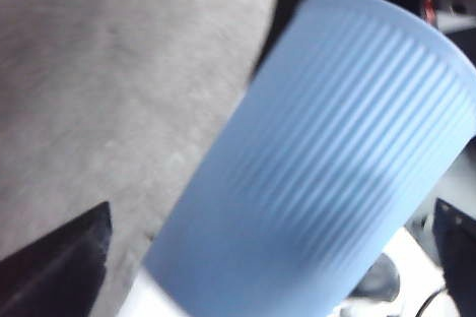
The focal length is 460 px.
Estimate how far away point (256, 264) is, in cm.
12.6
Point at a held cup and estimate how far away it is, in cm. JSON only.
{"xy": [331, 178], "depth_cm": 12.5}
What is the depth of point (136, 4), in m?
0.403
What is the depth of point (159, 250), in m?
0.137
